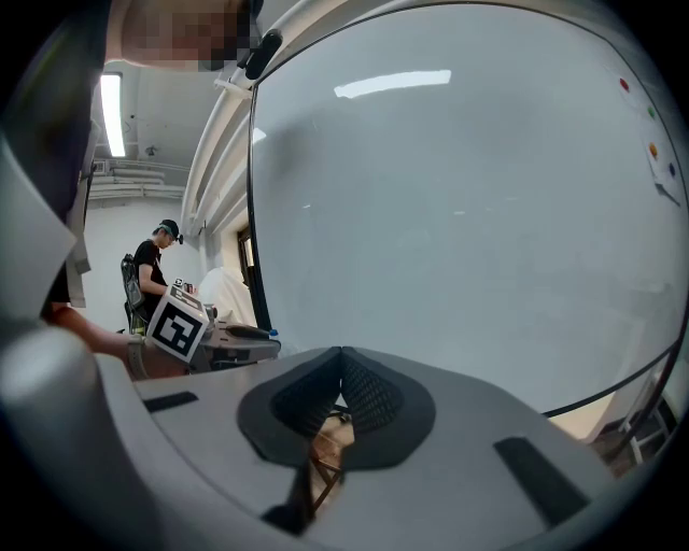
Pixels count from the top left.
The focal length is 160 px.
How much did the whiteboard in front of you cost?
I can't tell what the whiteboard cost from this photo.

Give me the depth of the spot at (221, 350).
17.5 cm

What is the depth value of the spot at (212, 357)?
17.0 cm

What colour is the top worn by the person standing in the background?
The person in the background is wearing a black top.

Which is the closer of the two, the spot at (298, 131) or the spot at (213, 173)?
the spot at (298, 131)

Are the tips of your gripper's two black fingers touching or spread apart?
Touching at the tips

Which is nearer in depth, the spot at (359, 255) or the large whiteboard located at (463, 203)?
the large whiteboard located at (463, 203)

